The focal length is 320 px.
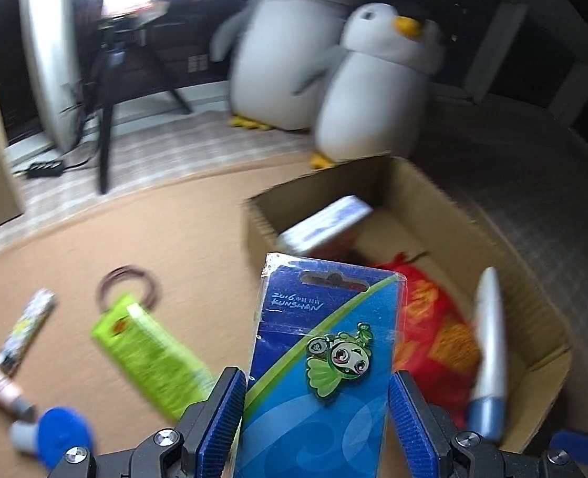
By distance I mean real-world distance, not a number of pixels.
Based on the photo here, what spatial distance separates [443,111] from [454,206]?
1.471ft

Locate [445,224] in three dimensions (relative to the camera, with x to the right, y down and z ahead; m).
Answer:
(0.144, -0.017, 0.286)

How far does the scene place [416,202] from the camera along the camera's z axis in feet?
1.004

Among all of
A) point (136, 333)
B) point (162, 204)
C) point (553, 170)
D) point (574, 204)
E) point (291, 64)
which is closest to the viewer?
point (136, 333)

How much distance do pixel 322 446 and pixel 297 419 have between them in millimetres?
14

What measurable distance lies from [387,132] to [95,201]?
0.318m

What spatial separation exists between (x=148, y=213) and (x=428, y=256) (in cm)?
28.5

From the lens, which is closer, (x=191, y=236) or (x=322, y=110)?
(x=191, y=236)

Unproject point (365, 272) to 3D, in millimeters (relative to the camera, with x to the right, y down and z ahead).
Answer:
(30, 14, 133)

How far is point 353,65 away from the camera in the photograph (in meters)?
0.288

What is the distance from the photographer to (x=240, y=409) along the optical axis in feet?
0.343

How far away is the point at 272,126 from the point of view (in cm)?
43.3

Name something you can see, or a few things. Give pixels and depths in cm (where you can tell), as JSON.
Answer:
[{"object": "cardboard box", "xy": [547, 367], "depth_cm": 21.0}, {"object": "ring", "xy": [129, 283]}, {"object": "green tube", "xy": [147, 351], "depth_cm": 20.3}, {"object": "tripod", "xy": [104, 104], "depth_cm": 28.6}, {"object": "blue carded pin package", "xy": [309, 456], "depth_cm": 9.6}, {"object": "patterned tube", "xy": [20, 335]}]

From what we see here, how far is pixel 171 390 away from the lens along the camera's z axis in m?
0.187

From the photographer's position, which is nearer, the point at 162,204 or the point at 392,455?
the point at 392,455

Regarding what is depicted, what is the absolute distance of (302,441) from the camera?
0.326ft

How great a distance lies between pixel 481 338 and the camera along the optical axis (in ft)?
0.666

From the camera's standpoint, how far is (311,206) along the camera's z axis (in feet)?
0.948
